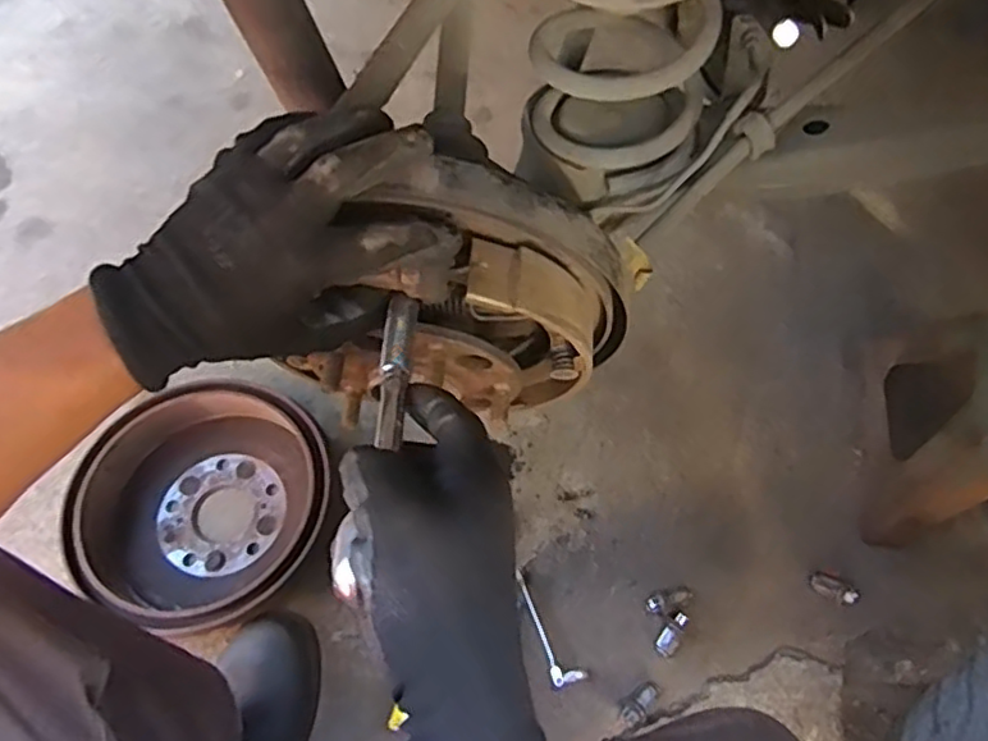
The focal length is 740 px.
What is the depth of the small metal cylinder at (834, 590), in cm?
78.6
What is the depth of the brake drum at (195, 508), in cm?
79.0
